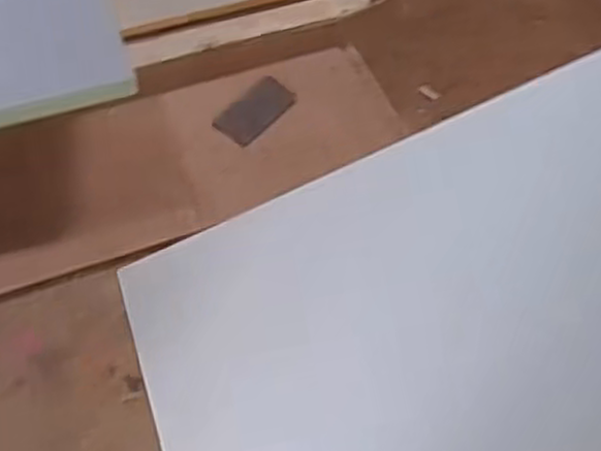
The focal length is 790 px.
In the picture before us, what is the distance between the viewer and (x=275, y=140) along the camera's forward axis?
103.2 cm

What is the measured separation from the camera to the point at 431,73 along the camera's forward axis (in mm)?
2090

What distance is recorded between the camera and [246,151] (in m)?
1.018

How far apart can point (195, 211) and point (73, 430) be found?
0.939 feet

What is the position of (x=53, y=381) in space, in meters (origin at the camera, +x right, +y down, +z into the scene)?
(-0.262, 0.161, 0.847)

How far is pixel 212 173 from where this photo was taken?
998 mm

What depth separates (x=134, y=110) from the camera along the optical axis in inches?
38.37

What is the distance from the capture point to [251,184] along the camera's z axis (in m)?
1.001

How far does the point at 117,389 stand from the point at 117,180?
261mm

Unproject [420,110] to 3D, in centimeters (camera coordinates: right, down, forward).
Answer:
(32.0, -31.2, 211.3)

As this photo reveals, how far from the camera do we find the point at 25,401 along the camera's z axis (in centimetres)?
83.2

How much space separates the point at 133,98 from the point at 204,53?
0.160 m

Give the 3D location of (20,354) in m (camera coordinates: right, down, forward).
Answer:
(-0.300, 0.135, 0.852)

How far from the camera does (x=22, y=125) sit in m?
0.958

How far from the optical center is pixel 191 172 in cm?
99.2
